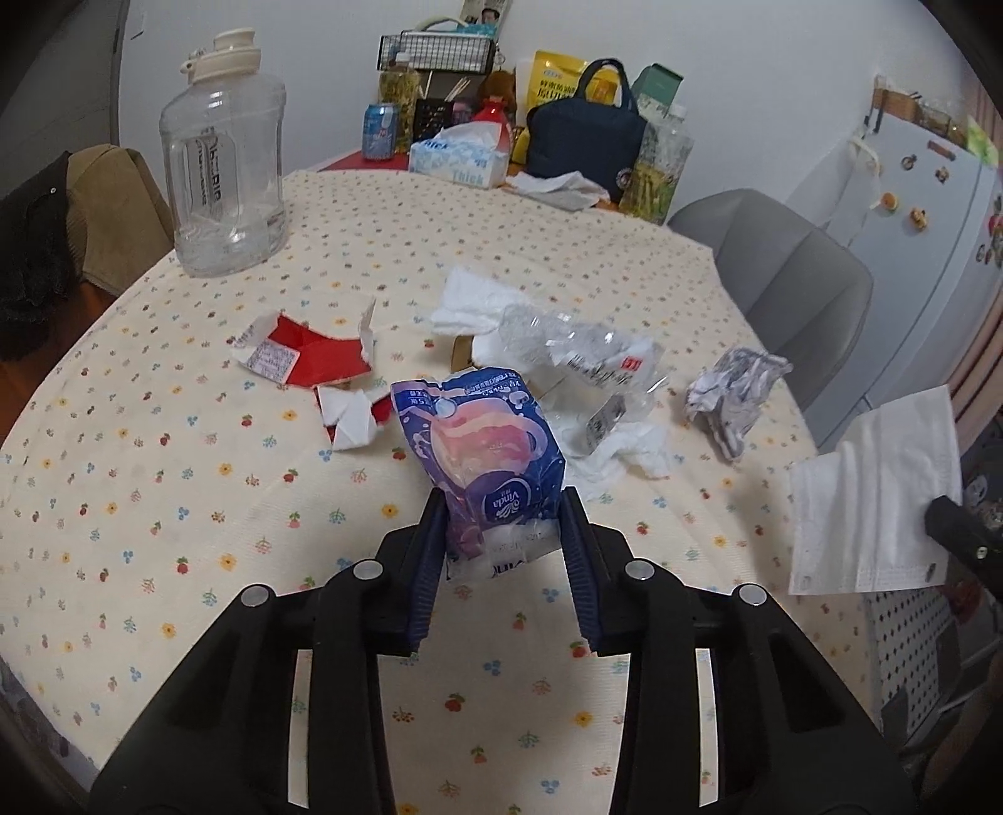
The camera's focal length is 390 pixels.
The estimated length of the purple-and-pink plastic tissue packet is 7.1 cm.
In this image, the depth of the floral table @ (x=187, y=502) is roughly 13.8 cm.
